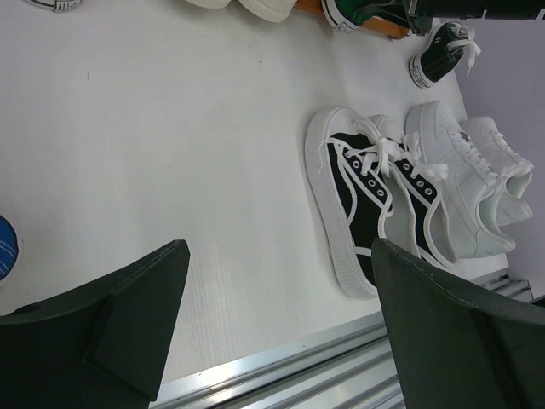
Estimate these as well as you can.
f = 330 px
[request] Turn the photo upside down with a half-turn. Is the white shoe @ (472, 189) then to the left or right of the blue shoe @ (8, 236)?
[reply] Left
[request] For a person standing opposite the camera and facing it, which side of the blue shoe @ (8, 236) is the white shoe @ (472, 189) on from their point of view, right or left?
[reply] Left
[request] If a point cloud filter discards everything nearer than a cutoff distance, which of the white shoe @ (472, 189) or the blue shoe @ (8, 236) could survive while the other is cut?
[reply] The white shoe
[request] Pulled directly away from the camera, would the white shoe @ (472, 189) lead the way ahead of the blue shoe @ (8, 236)?
[reply] Yes
